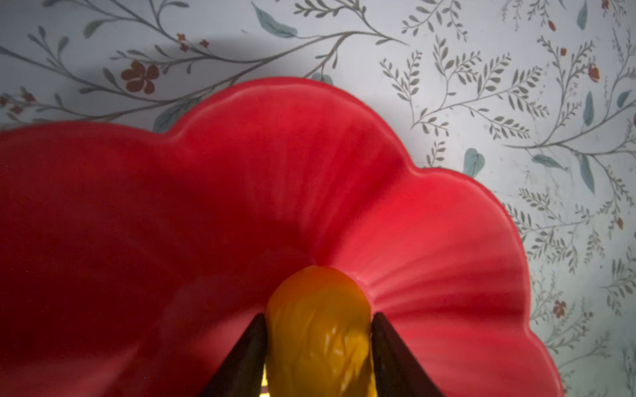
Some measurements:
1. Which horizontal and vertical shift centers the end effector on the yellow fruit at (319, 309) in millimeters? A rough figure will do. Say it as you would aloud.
zero millimetres right / nineteen millimetres up
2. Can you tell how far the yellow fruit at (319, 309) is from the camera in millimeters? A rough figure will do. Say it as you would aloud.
seventy-nine millimetres
